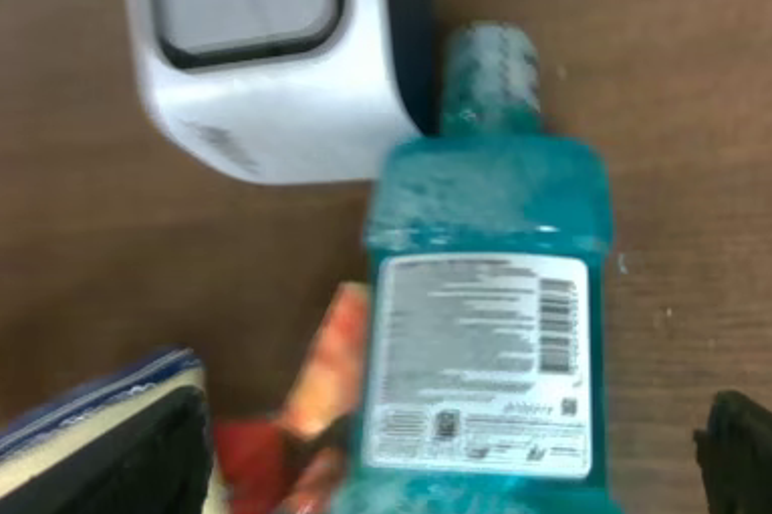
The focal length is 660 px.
### Is the gap between the fingertips and the blue bottle smaller than 50 mm?
no

